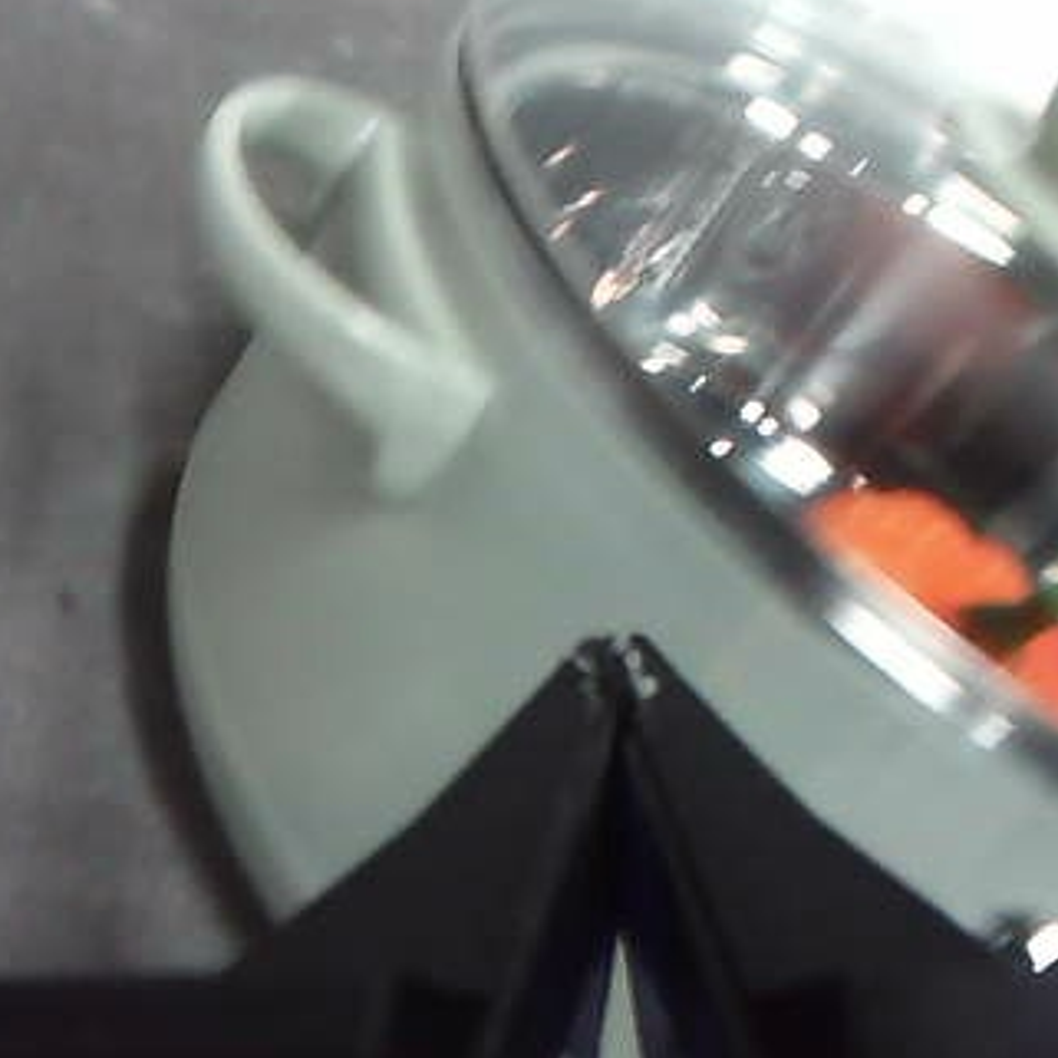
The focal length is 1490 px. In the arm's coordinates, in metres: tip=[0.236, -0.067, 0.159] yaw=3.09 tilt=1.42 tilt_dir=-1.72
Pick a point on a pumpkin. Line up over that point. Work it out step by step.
Pumpkin: at (940, 565)
Going straight down, the gripper lands: below the image
Error right in the image ≈ 0.103 m
Error up in the image ≈ 0.137 m
Image right, in the arm's axes = (cos(yaw), sin(yaw)) = (cos(3.09), sin(3.09)) = (-0.999, 0.052)
Image up, in the arm's axes = (-sin(yaw), cos(yaw)) = (-0.052, -0.999)
Move = error right · image right + error up · image up = 0.103 · (-0.999, 0.052) + 0.137 · (-0.052, -0.999) = (-0.110, -0.132) m
Target = tip + move = (0.236, -0.067) + (-0.110, -0.132) = (0.126, -0.199) m
Distance to move = √((-0.110)² + (-0.132)²) = 0.172 m
Already lined up (within 0.02 m)? 0.172 ≥ 0.02, so no
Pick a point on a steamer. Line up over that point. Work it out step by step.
Steamer: at (525, 614)
Going straight down, the gripper lands: below the image
Error right in the image ≈ 0.013 m
Error up in the image ≈ 0.069 m
Image right, in the arm's axes = (cos(yaw), sin(yaw)) = (cos(3.09), sin(3.09)) = (-0.999, 0.052)
Image up, in the arm's axes = (-sin(yaw), cos(yaw)) = (-0.052, -0.999)
Move = error right · image right + error up · image up = 0.013 · (-0.999, 0.052) + 0.069 · (-0.052, -0.999) = (-0.017, -0.068) m
Target = tip + move = (0.236, -0.067) + (-0.017, -0.068) = (0.219, -0.135) m
Distance to move = √((-0.017)² + (-0.068)²) = 0.070 m
Already lined up (within 0.02 m)? 0.070 ≥ 0.02, so no
